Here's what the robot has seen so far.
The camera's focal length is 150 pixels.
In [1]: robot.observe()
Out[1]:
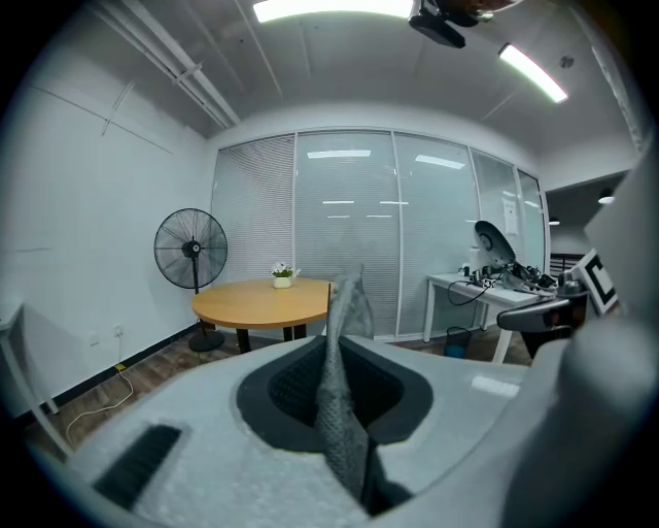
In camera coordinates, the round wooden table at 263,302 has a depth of 0.73 metres.
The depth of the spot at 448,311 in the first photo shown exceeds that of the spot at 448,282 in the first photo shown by 0.35 metres.
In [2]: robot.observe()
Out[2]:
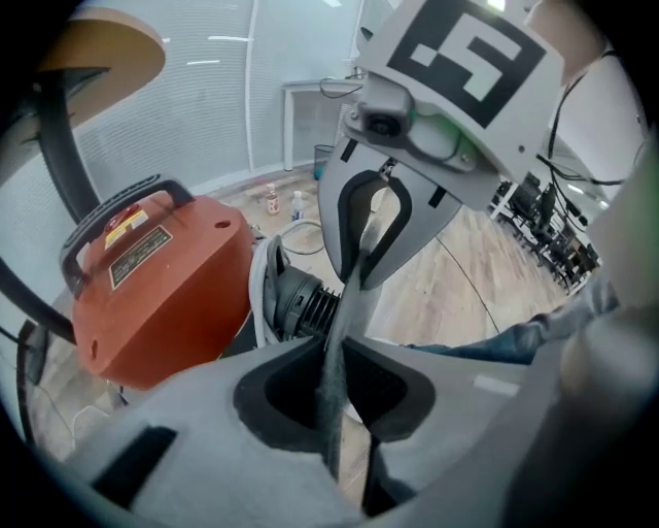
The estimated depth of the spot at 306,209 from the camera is 0.92 metres.
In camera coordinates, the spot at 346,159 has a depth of 0.10 metres.
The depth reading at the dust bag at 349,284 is 0.12 metres.
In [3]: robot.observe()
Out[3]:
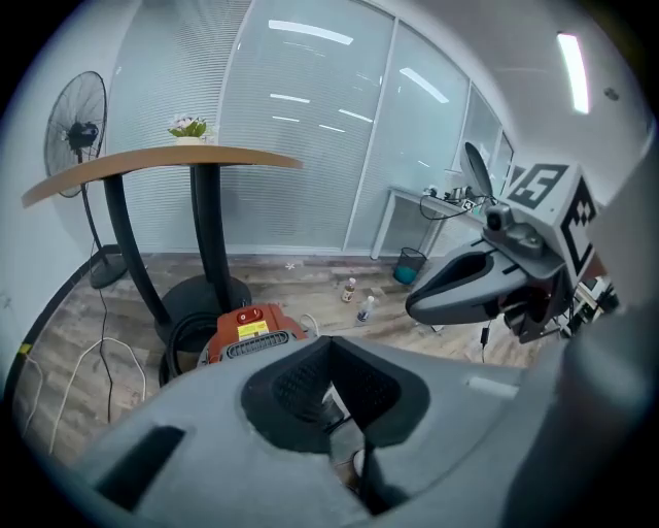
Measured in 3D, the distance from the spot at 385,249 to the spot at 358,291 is 0.78 metres.
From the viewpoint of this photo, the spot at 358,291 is 1.13 metres away.
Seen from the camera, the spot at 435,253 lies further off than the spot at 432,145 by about 0.80 metres.
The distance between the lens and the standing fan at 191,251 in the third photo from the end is 1.25 metres.
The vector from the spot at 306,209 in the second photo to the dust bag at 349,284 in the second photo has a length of 0.88 metres.
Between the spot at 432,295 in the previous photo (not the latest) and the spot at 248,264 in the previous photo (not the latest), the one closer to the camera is the spot at 248,264 in the previous photo (not the latest).
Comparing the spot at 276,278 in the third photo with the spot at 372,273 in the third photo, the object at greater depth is the spot at 372,273 in the third photo.
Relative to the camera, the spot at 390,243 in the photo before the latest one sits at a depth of 0.11 metres.
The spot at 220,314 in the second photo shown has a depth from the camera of 0.09 metres.
